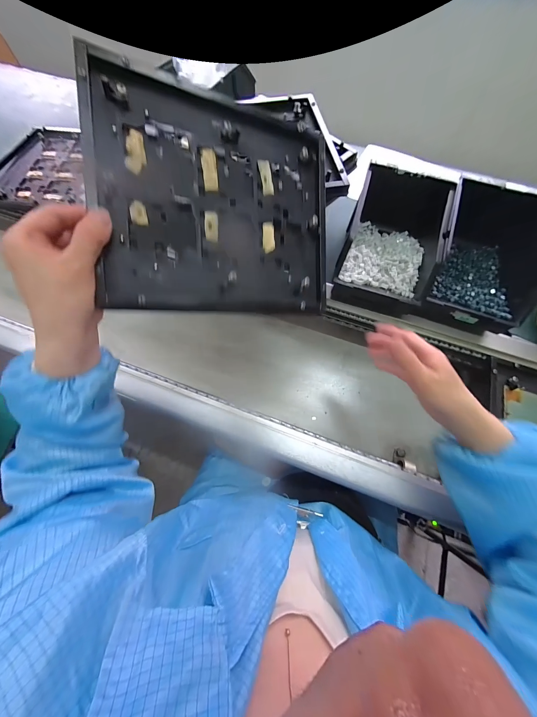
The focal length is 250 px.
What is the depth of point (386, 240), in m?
0.407
